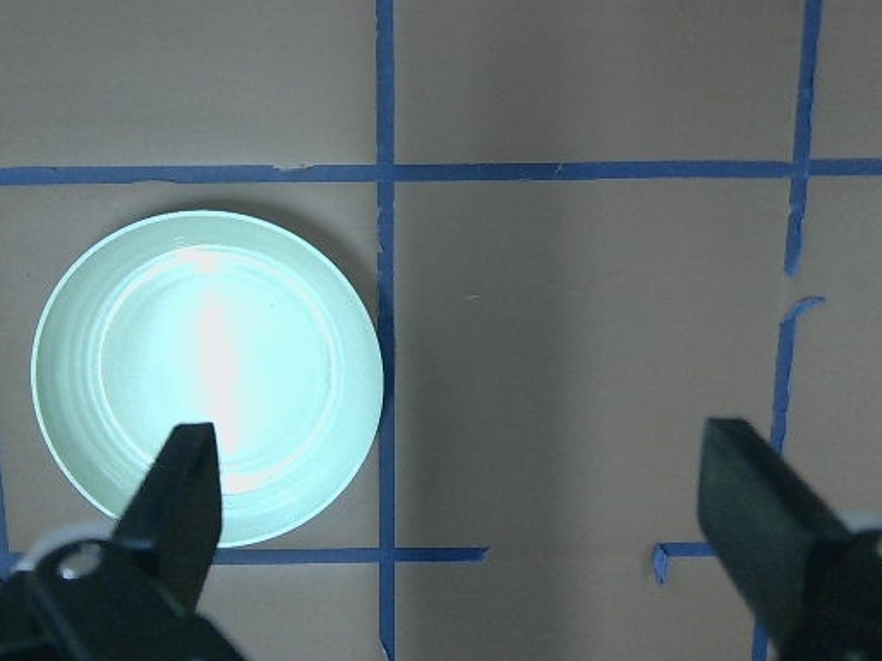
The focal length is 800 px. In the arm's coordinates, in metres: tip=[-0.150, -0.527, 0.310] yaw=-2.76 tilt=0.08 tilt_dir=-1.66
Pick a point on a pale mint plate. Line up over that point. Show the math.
Pale mint plate: at (198, 316)
Going straight down, the gripper lands at: (414, 242)
Error right in the picture ~ -0.125 m
Error up in the picture ~ -0.041 m
Picture right, in the arm's axes = (cos(yaw), sin(yaw)) = (cos(-2.76), sin(-2.76)) = (-0.928, -0.372)
Picture up, in the arm's axes = (-sin(yaw), cos(yaw)) = (0.372, -0.928)
Move = error right * picture right + error up * picture up = -0.125 * (-0.928, -0.372) + (-0.041) * (0.372, -0.928) = (0.101, 0.085) m
Goal = tip + move = (-0.150, -0.527) + (0.101, 0.085) = (-0.049, -0.442) m
Distance to move = sqrt(0.101**2 + 0.085**2) = 0.132 m
Lined up before moving (within 0.02 m)? 0.132 >= 0.02, so no
